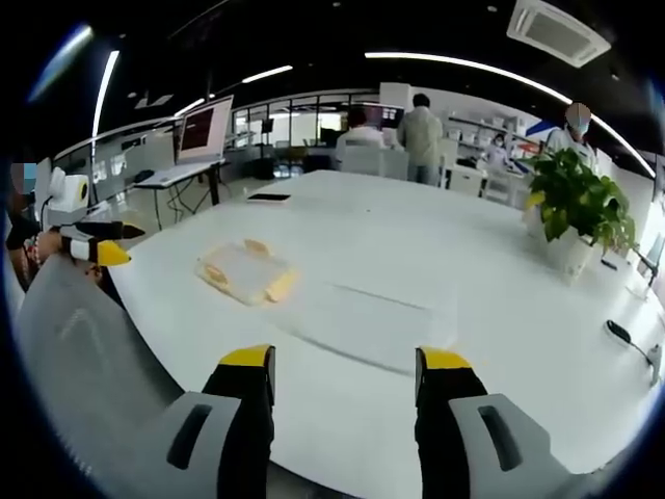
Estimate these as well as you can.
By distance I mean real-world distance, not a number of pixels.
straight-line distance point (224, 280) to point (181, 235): 12.3 in
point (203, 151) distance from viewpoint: 26.1 in
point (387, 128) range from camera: 125.5 in
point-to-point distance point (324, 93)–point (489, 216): 219.2 in
